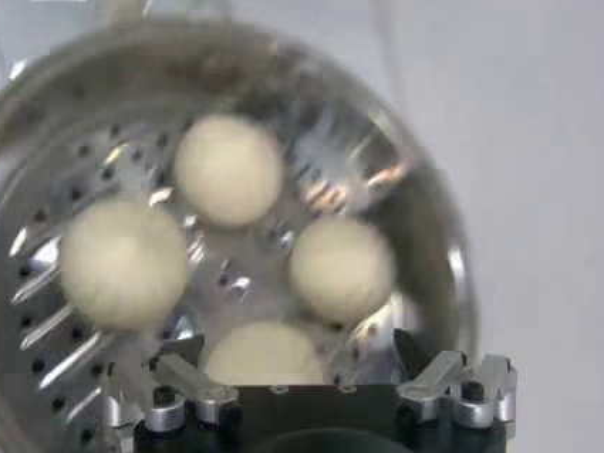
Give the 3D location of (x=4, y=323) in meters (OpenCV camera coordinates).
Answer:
(-0.159, 0.052, 0.241)

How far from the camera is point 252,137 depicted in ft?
1.02

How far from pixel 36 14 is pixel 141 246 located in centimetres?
39.4

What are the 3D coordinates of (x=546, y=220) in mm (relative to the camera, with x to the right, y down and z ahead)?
(257, -6, 504)

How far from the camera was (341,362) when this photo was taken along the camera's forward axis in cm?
32.8

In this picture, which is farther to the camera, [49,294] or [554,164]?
[554,164]

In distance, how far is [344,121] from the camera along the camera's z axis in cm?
35.2

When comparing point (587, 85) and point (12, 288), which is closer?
point (12, 288)

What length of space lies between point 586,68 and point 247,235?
1.393 ft

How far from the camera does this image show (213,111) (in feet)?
1.19

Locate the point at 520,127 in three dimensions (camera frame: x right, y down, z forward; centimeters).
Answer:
(24.2, -11.0, 53.2)

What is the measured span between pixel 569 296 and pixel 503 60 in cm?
27.5

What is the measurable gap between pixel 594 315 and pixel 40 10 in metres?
0.66

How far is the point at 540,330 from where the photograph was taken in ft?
1.61

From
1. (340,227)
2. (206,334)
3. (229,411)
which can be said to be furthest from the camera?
(340,227)

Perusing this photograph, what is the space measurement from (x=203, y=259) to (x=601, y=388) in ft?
1.28

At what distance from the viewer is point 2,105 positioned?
0.724 feet

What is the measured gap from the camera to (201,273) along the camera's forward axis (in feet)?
1.01

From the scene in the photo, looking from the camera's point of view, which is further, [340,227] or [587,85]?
[587,85]

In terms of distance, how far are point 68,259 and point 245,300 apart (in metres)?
0.12

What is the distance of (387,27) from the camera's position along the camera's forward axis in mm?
741

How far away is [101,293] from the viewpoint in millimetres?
244

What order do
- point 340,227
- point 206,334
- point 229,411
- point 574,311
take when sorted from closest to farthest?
1. point 229,411
2. point 206,334
3. point 340,227
4. point 574,311
